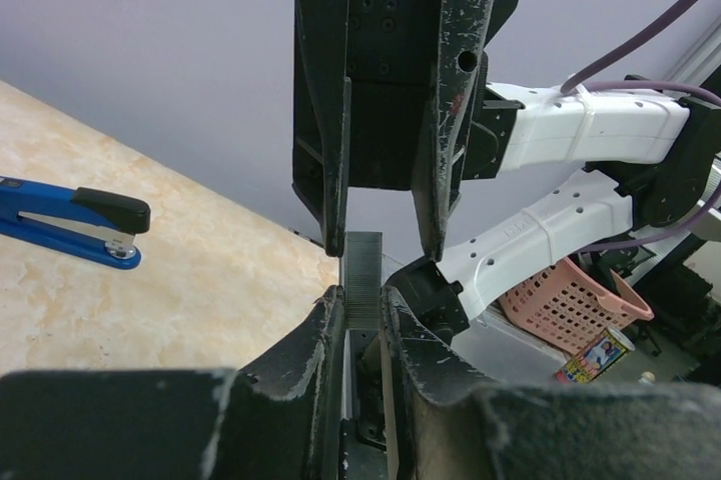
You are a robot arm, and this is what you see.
Moving straight along its axis, the tool tip reaches the level of the blue stapler at (84, 222) after 7.2 inches.
Horizontally, the blue stapler at (84, 222) is offset from the gripper to the left.
